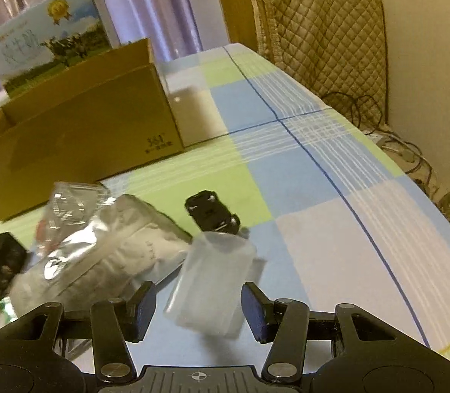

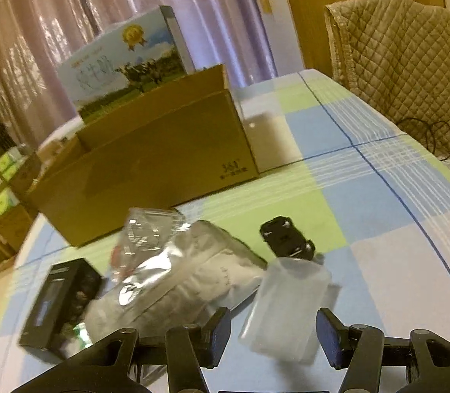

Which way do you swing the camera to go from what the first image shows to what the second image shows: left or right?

Left.

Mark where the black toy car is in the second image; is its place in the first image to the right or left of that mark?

Left.

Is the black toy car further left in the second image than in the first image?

No.

